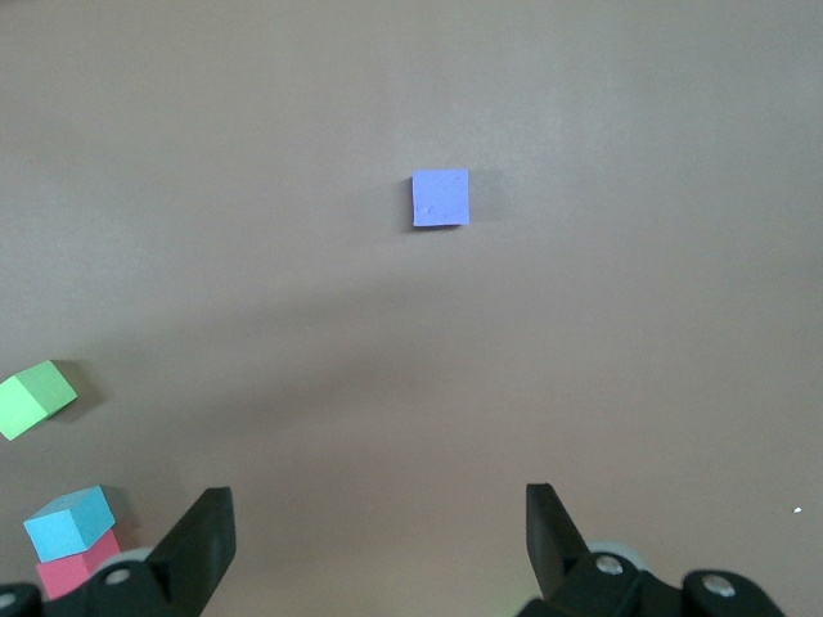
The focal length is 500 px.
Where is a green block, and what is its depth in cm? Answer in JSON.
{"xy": [35, 397], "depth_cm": 57.8}
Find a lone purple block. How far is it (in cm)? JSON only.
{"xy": [441, 199], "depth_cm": 53.5}
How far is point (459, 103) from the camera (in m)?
0.575
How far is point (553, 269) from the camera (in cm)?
60.8
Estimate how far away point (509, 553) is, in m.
0.676
